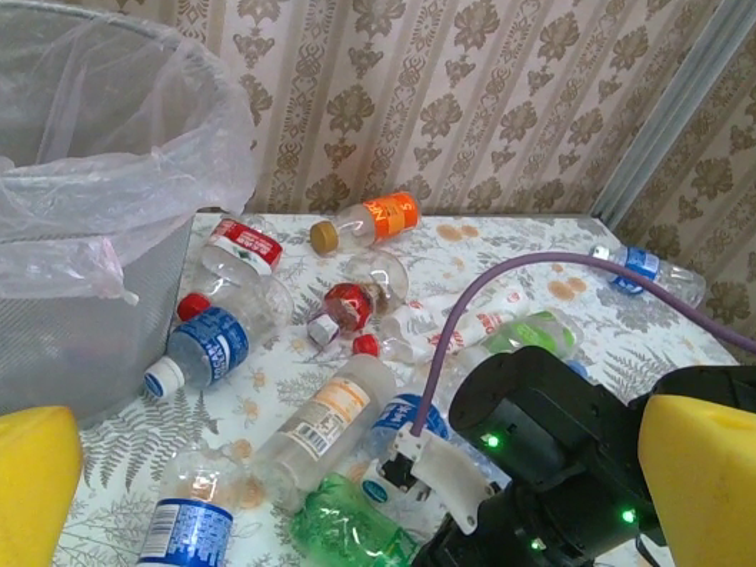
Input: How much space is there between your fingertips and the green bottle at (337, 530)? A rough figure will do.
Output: 38 centimetres.
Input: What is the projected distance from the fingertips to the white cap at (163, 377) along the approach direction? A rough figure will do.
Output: 31 centimetres.
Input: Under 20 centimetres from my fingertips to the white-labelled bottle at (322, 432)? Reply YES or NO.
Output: NO.
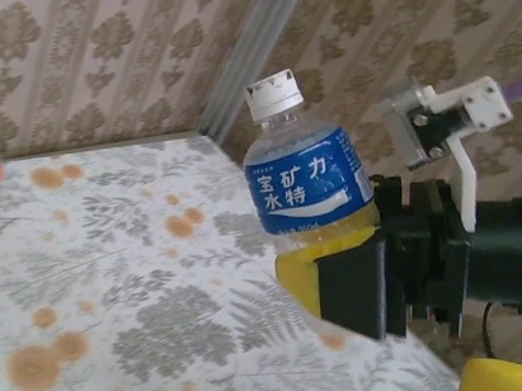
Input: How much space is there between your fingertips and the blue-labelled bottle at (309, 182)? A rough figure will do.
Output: 19 centimetres.
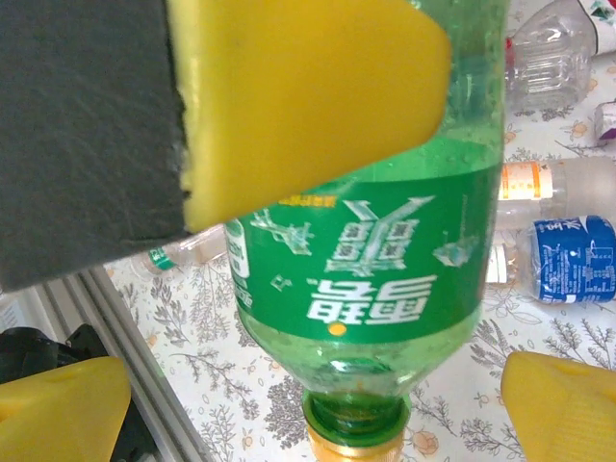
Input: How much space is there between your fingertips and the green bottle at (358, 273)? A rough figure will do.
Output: 4 centimetres.
